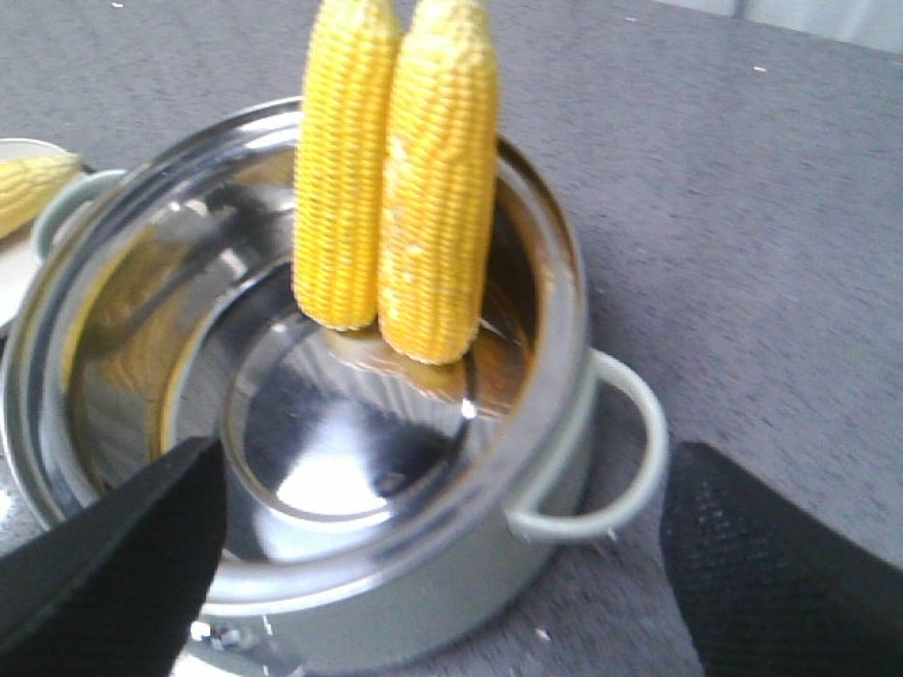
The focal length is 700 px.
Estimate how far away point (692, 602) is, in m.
0.11
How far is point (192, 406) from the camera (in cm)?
35.0
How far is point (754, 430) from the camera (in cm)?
37.5
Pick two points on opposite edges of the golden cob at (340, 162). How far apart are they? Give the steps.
Actual size: about 3.8 cm
Edges: (298, 159), (381, 166)
Apparent size = sqrt((381 - 298)^2 + (166 - 159)^2) = 83 px
